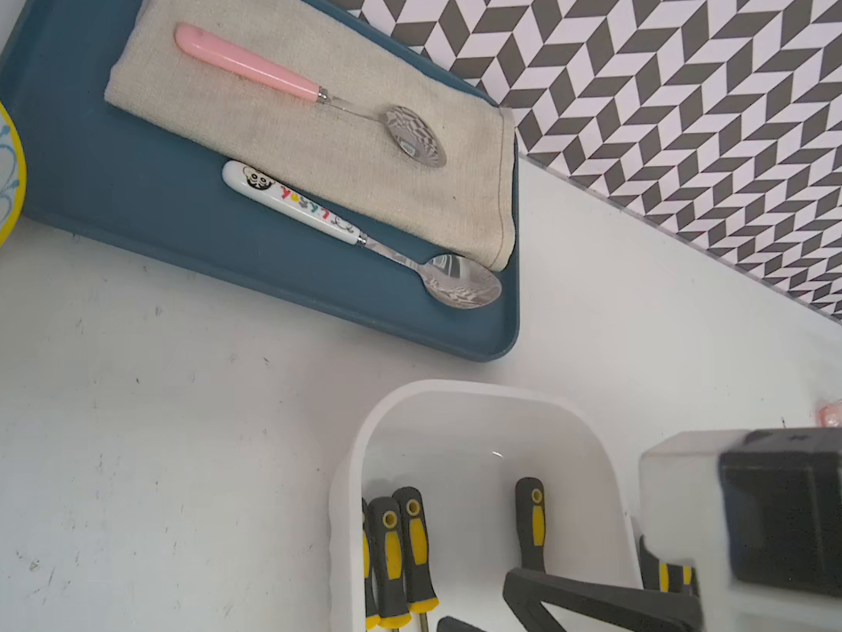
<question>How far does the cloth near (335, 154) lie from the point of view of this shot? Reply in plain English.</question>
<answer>In camera coordinates, the cloth near (335, 154) has a depth of 35.1 cm.</answer>
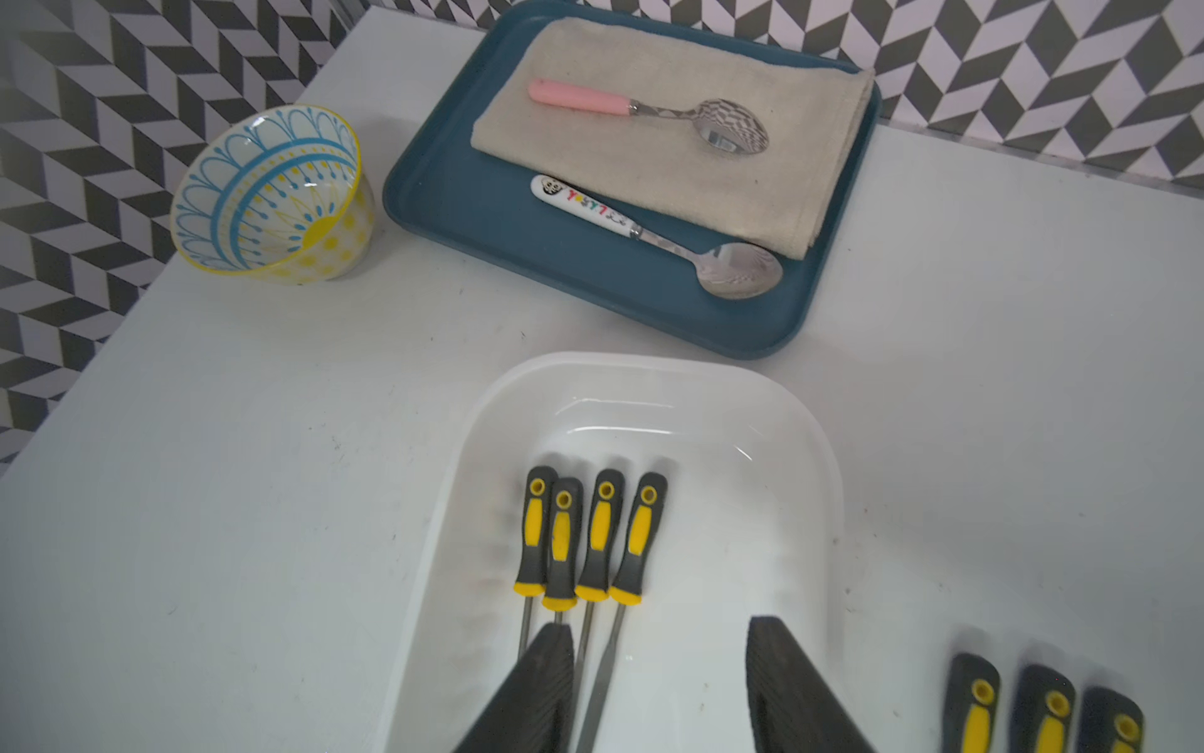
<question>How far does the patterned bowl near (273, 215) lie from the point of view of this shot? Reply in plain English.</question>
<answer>In camera coordinates, the patterned bowl near (273, 215) has a depth of 32.6 cm.</answer>
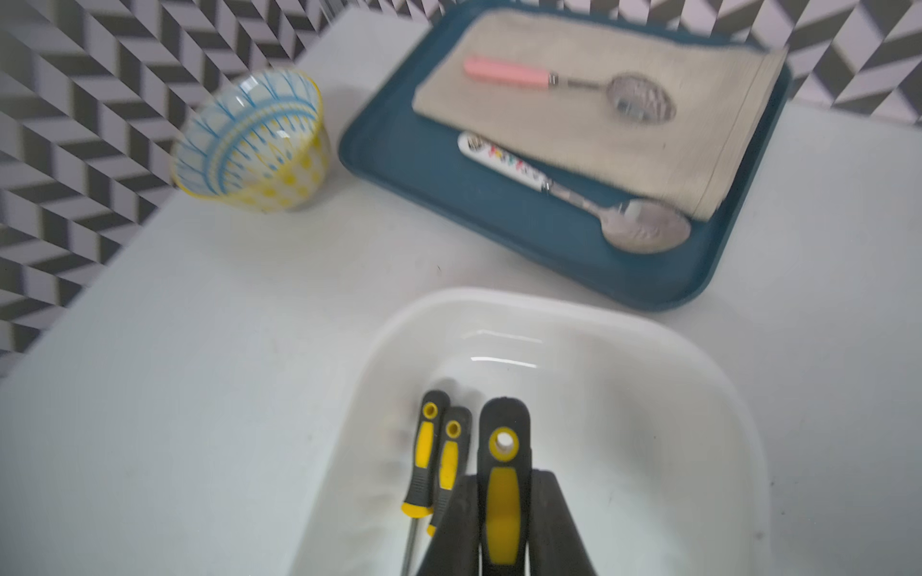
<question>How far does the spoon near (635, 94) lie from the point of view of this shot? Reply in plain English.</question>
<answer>In camera coordinates, the spoon near (635, 94) has a depth of 23.8 cm.</answer>
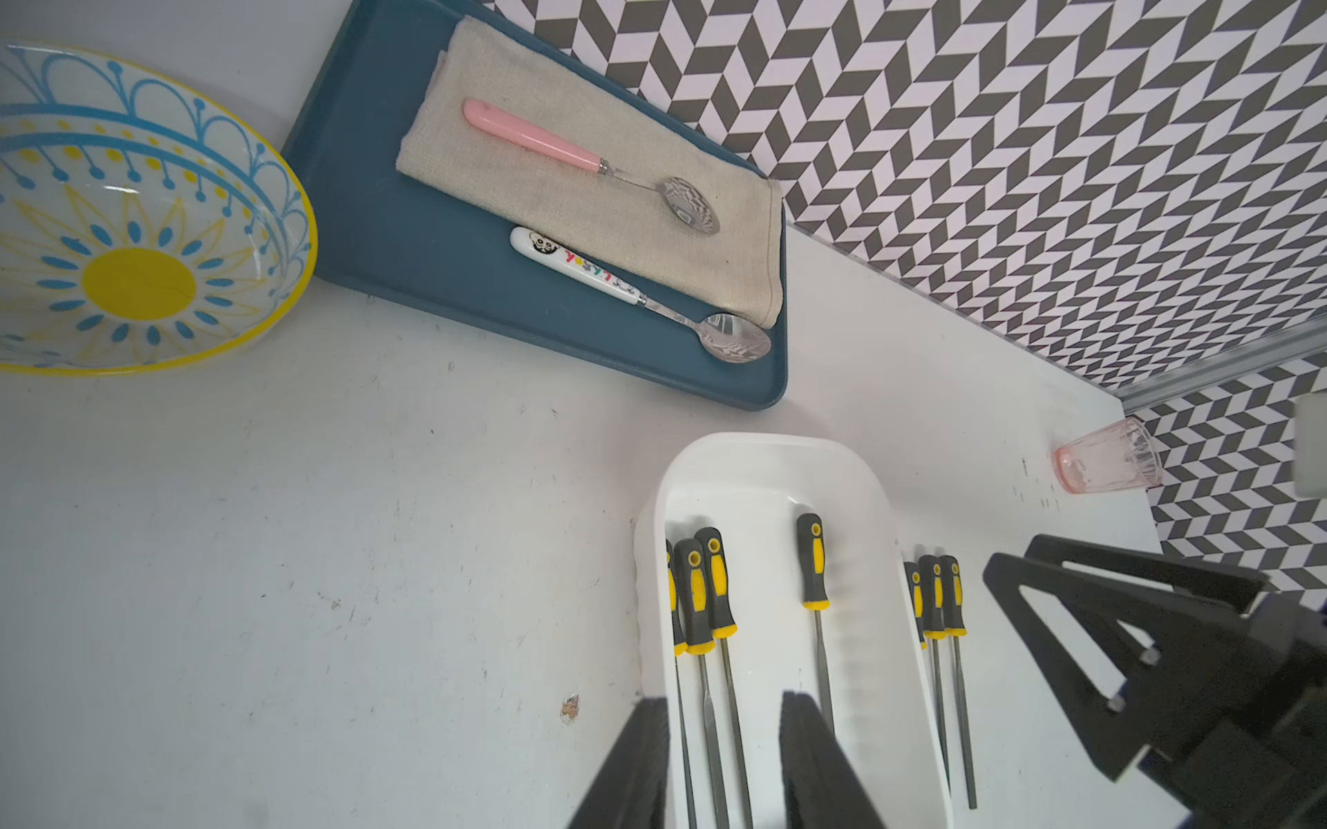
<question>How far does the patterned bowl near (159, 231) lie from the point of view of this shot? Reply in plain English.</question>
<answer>In camera coordinates, the patterned bowl near (159, 231) has a depth of 22.1 cm.</answer>
